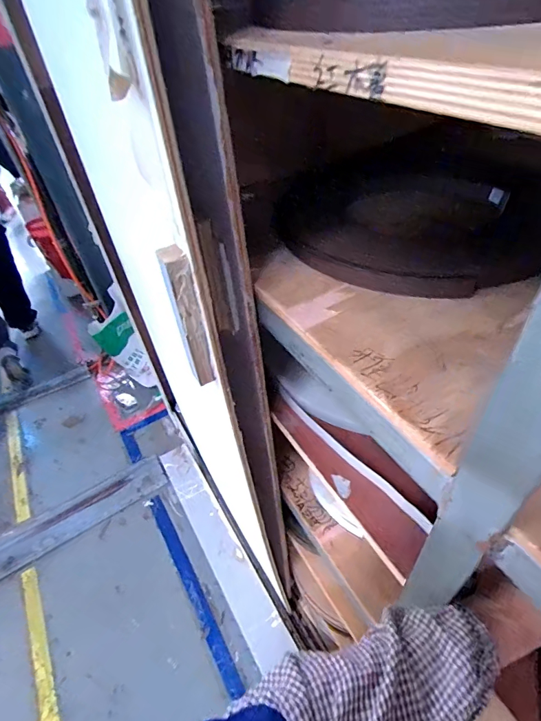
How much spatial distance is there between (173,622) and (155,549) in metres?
0.244

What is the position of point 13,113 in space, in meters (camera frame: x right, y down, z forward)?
(-0.958, -0.922, 1.503)

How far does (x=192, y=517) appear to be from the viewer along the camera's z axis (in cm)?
132.0

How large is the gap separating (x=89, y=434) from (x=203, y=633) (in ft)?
3.218

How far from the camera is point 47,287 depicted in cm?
244.3

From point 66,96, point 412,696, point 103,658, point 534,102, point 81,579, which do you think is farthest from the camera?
point 81,579

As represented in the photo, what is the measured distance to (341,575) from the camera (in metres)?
0.634

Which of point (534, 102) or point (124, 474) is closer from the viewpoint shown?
point (534, 102)

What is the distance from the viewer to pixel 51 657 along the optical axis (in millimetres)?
1216

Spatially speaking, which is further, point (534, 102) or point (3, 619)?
point (3, 619)

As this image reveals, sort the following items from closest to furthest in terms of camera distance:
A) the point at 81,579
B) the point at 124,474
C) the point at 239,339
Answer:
the point at 239,339
the point at 81,579
the point at 124,474

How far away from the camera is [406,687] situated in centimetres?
29.5

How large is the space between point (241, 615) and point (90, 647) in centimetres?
52.4

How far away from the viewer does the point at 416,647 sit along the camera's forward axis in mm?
316

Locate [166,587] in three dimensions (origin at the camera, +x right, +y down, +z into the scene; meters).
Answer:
(-0.350, 0.764, 1.355)

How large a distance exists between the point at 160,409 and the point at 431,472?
1.702 meters

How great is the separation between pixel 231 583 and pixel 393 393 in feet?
3.553

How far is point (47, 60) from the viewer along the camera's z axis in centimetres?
65.5

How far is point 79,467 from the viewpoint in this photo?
1.659m

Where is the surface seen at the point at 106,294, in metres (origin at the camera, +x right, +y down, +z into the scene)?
(-0.728, -0.295, 1.790)

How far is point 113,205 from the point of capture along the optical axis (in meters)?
0.850

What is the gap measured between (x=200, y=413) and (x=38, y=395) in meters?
1.012
